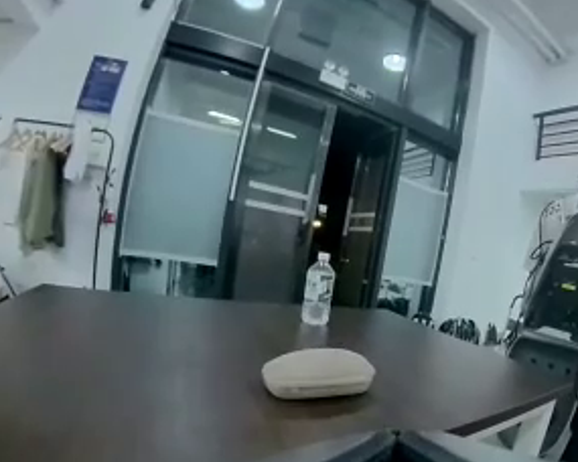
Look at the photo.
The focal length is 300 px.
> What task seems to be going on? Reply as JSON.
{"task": "reaching toward items on a table, possibly to pick one up"}
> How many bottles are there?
There is one bottle.
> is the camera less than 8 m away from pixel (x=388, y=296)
Yes
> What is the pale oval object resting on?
A dark table
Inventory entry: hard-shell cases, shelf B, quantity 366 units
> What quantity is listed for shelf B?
The listed quantity is 366 units.
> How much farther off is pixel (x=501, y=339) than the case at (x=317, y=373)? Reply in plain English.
Depth difference is 2.49 m.
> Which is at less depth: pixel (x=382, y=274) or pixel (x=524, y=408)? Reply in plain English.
Pretty sure it's pixel (x=524, y=408).
